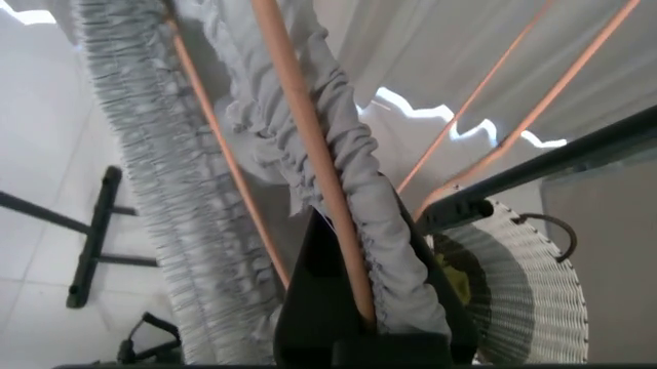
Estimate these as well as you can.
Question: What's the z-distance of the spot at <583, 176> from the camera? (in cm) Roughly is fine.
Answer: 128cm.

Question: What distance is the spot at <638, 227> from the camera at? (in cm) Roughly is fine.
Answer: Around 110cm.

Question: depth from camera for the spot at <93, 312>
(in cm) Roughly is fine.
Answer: The camera is 91cm from the spot at <93, 312>.

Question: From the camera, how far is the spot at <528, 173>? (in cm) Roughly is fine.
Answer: It's about 34cm away.

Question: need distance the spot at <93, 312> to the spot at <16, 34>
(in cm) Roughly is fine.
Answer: About 94cm, straight-line.

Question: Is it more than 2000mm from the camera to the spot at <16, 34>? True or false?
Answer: False

